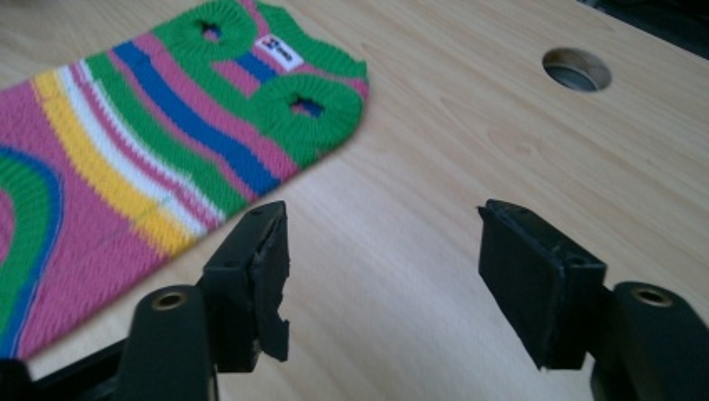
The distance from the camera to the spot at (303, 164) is 0.21 m.
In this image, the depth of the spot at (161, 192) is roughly 0.19 m.
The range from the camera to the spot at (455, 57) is 0.26 m.
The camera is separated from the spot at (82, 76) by 0.23 m.
